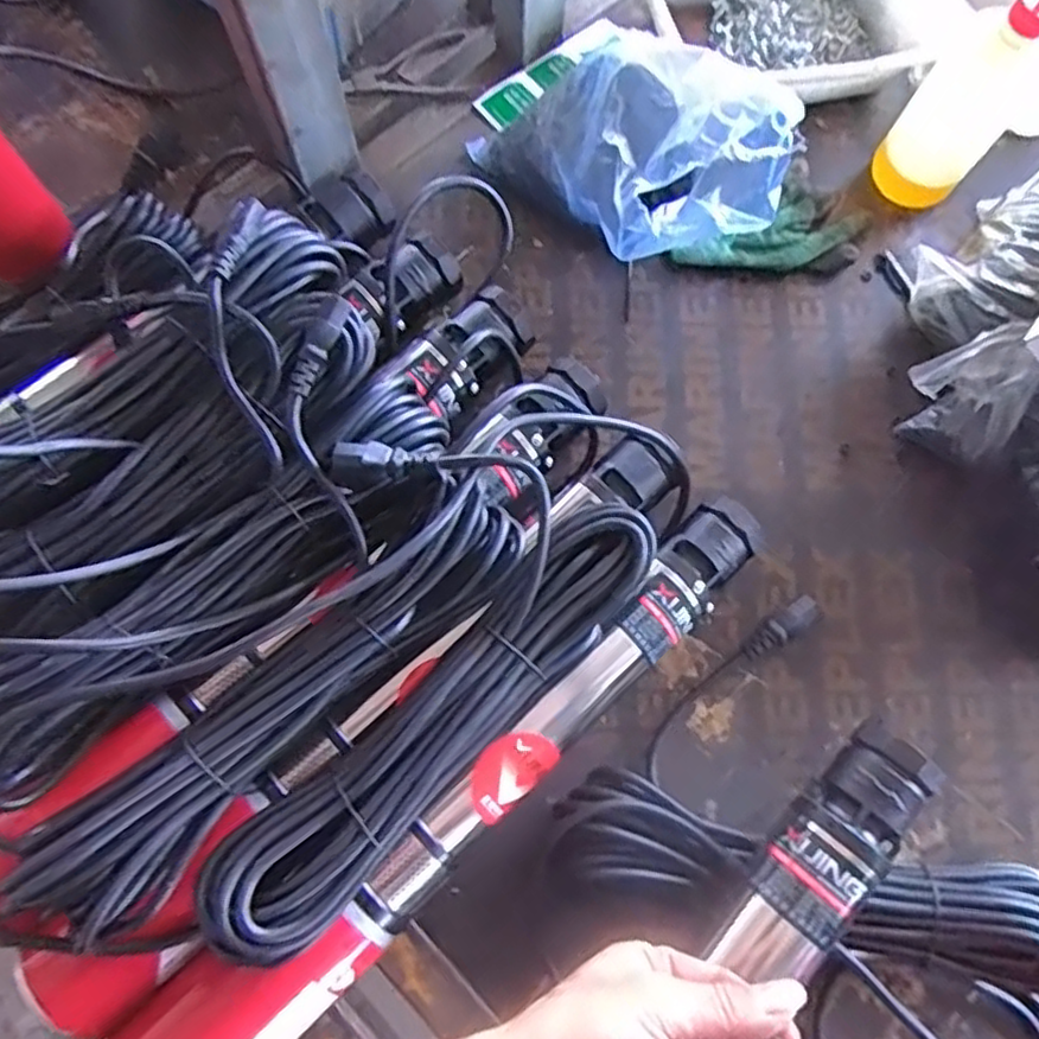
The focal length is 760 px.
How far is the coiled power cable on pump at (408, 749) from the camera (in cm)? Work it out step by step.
Opposite edges: (644, 515), (213, 946)
Actual size ≈ 36.3 cm
Size in pixels = √((644 − 213)² + (946 − 515)²) = 610 px
Distance from the camera = focal length × actual size ÷ size in pixels = 760 × 36.3 ÷ 610 = 45.2 cm
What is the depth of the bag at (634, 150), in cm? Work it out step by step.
Opposite edges: (557, 80), (774, 219)
Actual size ≈ 20.8 cm
Size in pixels = √((774 − 557)² + (219 − 80)²) = 258 px
Distance from the camera = focal length × actual size ÷ size in pixels = 760 × 20.8 ÷ 258 = 61.3 cm
